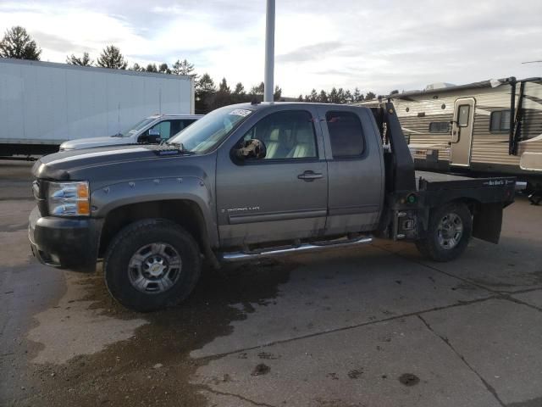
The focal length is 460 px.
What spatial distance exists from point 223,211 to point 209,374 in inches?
65.6

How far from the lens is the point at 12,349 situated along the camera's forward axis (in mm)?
3572

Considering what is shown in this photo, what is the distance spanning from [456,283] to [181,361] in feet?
11.0

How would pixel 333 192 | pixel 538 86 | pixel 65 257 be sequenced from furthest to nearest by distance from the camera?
1. pixel 538 86
2. pixel 333 192
3. pixel 65 257

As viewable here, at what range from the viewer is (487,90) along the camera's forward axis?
1125cm

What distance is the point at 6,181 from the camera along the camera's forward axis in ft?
46.9

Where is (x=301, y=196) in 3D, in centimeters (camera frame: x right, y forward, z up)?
(33, 484, 8)

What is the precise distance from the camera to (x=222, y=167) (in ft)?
14.5

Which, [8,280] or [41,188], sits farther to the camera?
[8,280]

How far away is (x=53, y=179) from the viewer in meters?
3.93

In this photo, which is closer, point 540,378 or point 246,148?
point 540,378

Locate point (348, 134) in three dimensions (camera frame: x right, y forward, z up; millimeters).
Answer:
(879, 5207, 783)

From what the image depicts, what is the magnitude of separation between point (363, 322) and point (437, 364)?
2.75 ft

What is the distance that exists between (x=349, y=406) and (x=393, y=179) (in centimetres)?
316

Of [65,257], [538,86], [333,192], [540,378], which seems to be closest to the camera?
[540,378]

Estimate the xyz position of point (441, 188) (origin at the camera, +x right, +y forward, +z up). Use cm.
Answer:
(214, 576, 19)

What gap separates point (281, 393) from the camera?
3.05 m

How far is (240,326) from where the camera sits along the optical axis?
407cm

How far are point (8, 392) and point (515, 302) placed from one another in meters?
4.57

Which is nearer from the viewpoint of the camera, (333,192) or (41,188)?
(41,188)

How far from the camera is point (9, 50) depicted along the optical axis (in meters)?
58.4

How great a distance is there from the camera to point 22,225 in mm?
7934

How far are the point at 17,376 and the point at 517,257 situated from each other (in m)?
6.20
